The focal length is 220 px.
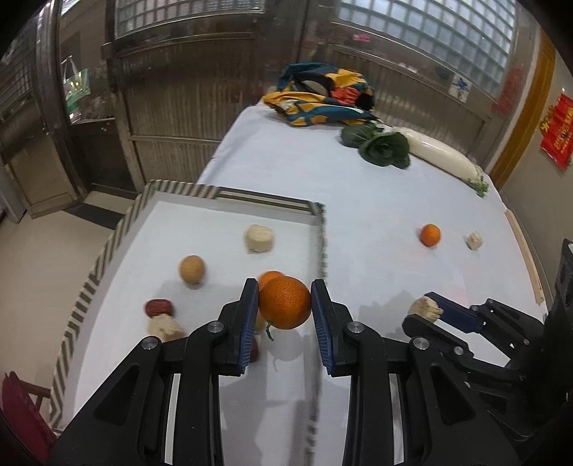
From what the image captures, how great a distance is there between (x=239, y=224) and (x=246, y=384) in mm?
177

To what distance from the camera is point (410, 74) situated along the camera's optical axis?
1.496 feet

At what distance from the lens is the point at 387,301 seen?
0.725 ft

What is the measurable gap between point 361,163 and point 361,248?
21.3cm

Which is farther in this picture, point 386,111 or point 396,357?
point 386,111

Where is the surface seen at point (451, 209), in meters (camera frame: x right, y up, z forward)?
(0.350, 0.051, 0.360)

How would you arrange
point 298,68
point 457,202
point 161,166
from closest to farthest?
point 457,202 → point 298,68 → point 161,166

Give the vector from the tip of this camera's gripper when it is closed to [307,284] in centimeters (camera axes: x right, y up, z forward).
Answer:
(2.4, -1.7, 9.2)

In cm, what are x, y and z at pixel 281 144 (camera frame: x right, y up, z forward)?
(-0.4, 17.3, 40.2)

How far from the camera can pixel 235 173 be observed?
32.9 centimetres

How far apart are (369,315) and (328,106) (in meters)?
0.449

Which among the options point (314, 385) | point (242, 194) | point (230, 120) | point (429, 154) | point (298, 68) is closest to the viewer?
point (314, 385)

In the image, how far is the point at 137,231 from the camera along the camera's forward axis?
0.757 feet

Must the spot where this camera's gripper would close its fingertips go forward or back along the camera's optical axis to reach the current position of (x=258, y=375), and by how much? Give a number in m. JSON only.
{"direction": "forward", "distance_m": 0.029}

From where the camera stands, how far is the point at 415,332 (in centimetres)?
12.5

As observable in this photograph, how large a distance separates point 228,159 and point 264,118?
0.682 feet

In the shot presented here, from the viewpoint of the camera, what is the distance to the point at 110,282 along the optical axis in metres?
0.182

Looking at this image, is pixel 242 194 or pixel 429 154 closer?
pixel 242 194

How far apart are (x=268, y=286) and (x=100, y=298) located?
19.2 centimetres

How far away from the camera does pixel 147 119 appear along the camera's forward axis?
731 mm

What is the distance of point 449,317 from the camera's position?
131mm

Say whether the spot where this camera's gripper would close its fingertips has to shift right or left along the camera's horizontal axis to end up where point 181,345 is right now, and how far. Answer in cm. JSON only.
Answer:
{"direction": "left", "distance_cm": 4.0}

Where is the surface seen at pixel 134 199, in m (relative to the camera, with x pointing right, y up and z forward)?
(-1.051, 0.248, 1.289)

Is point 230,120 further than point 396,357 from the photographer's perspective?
Yes

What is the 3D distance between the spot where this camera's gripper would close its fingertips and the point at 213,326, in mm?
58

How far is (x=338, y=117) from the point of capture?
1.557 ft

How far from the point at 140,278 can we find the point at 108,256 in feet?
0.146
